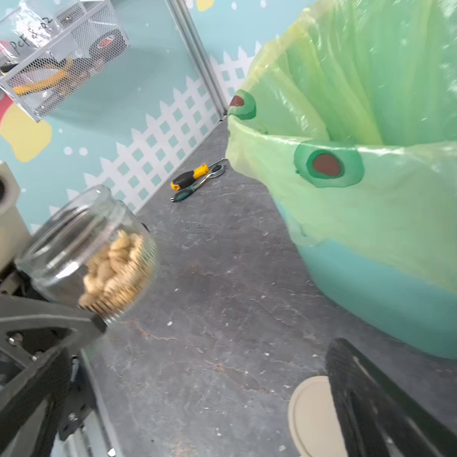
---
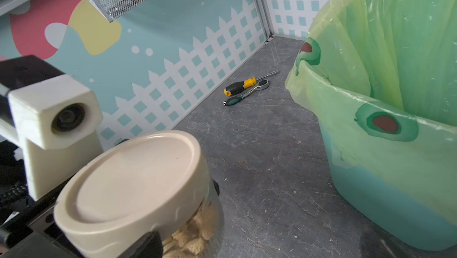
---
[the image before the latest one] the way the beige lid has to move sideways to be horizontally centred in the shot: left.
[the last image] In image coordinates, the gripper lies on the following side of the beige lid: right.
